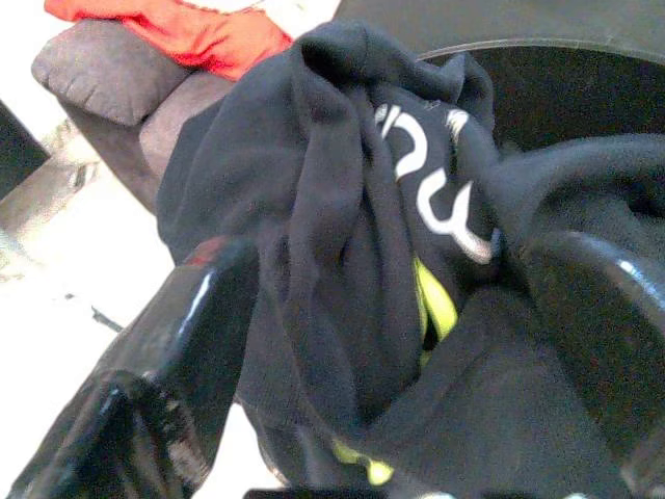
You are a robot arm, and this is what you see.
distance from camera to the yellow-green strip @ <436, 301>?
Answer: roughly 5.9 in
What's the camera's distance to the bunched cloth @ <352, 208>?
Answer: roughly 6.2 in
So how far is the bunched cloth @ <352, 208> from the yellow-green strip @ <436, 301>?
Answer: roughly 1.8 in
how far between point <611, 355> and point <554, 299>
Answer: roughly 0.7 in
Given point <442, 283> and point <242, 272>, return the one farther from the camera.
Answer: point <442, 283>
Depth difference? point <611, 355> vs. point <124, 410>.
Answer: roughly 0.8 in
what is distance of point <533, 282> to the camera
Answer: roughly 3.9 in
